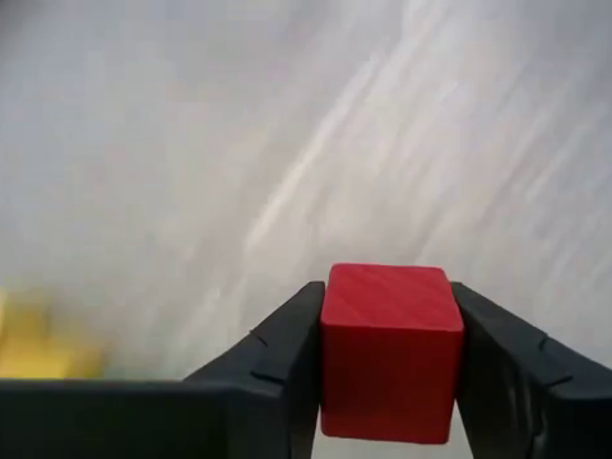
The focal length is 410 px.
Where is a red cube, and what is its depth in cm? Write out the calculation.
Pixel: (386, 347)
Opposite edges: (322, 350), (460, 357)
Apparent size = √((460 − 322)² + (357 − 350)²) = 138 px
Actual size ≈ 2.7 cm
Distance = focal length × actual size ÷ apparent size = 410 × 2.7 ÷ 138 = 8.0 cm
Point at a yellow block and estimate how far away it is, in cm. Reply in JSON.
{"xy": [18, 337], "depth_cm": 19.3}
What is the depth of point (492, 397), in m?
0.073
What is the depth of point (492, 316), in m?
0.083
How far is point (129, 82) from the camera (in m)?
0.213
